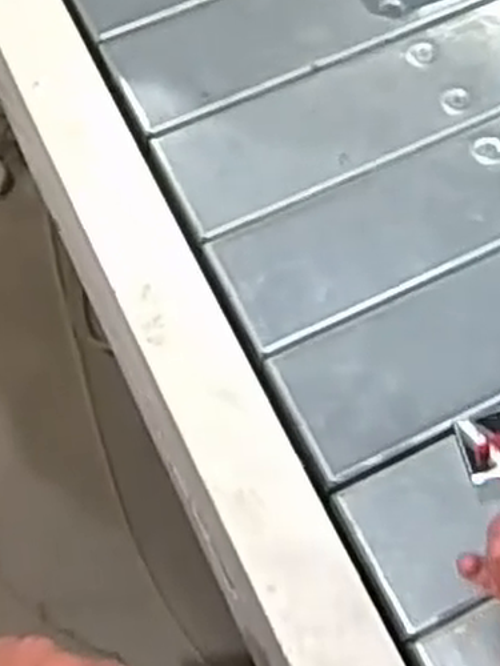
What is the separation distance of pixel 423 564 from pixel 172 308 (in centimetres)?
23.7

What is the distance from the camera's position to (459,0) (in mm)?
824

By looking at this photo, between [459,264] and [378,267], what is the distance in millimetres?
59

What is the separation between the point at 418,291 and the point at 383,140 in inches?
5.02

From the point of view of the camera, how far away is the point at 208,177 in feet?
2.46

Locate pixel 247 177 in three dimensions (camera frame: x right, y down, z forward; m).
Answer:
(-0.002, -0.115, 0.746)

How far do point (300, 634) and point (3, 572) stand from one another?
0.82m

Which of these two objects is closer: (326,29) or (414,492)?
(414,492)

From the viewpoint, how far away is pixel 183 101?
2.565 feet

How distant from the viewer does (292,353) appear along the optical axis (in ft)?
2.29

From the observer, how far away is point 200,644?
1.36 m

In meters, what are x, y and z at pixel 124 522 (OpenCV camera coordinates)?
(-0.167, 0.251, 1.387)

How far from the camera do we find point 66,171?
75.0cm

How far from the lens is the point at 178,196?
75.6 cm

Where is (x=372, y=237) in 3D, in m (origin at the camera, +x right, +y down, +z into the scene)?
(0.089, -0.069, 0.731)

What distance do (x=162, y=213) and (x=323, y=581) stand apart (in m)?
0.28

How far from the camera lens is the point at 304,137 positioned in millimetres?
765

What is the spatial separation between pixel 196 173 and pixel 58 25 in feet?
0.62

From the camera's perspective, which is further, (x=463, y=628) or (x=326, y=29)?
(x=326, y=29)

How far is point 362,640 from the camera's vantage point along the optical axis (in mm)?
628

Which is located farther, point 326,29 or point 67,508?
point 67,508

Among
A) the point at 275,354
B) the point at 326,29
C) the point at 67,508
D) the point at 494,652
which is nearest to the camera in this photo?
the point at 494,652

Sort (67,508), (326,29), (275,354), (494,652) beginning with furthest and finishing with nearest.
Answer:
(67,508), (326,29), (275,354), (494,652)
